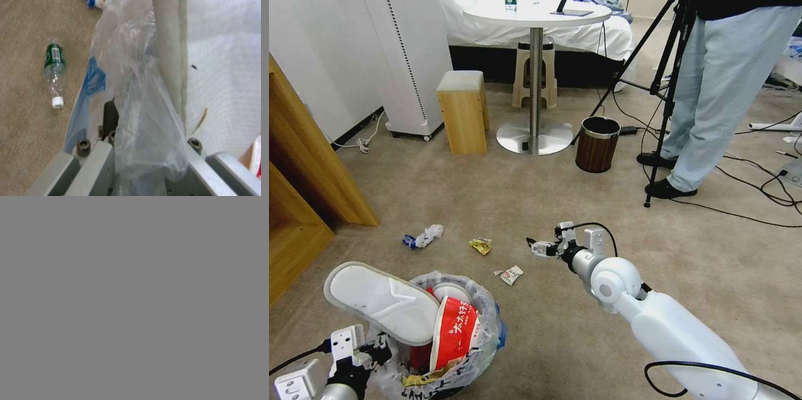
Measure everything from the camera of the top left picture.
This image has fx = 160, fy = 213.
1. Can the hand, opened 2.4 cm, get around the small plastic bottle at (x=55, y=70)? Yes or no?
No.
2. Find the distance between the small plastic bottle at (x=55, y=70) and the camera. Report lengths in cm. Reply in plain English.
43.5 cm from the camera.
